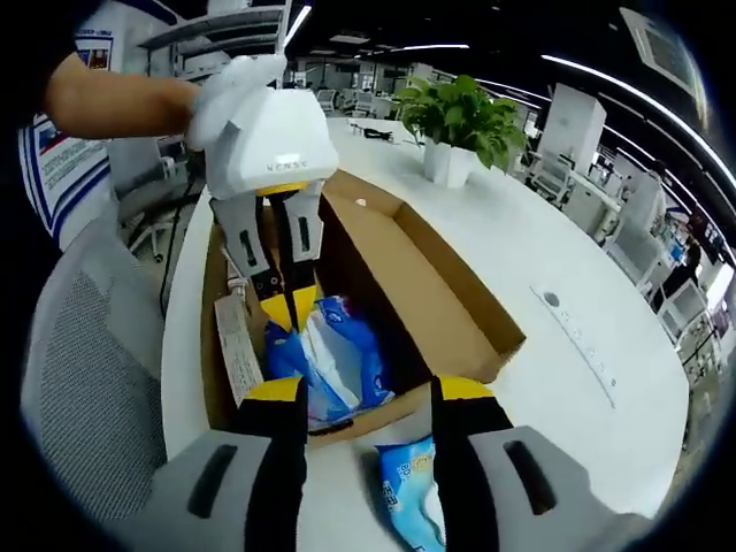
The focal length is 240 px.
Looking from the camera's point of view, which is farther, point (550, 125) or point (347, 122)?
point (550, 125)

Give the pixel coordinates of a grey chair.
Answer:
(86,381)

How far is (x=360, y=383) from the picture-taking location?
18.3cm

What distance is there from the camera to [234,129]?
0.09 meters

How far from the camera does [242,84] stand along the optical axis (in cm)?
6.9

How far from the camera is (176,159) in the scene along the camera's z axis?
5.700 feet

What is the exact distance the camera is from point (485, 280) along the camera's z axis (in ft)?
1.22

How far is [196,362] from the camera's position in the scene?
21.1 cm

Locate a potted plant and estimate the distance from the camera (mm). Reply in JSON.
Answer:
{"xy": [462, 114], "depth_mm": 443}

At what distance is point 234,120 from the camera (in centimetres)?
8.1

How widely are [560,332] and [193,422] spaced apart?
1.690ft

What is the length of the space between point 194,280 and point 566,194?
3.36m

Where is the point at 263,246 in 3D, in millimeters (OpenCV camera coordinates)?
(-80, -20, 171)

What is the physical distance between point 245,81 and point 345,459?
273mm

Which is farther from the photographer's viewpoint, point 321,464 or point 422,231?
point 422,231

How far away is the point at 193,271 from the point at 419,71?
6.99 metres

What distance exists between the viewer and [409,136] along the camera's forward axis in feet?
3.70

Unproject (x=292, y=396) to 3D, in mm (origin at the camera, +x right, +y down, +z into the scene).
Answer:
(-31, 50, 86)

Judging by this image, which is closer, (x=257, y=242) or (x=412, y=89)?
(x=257, y=242)
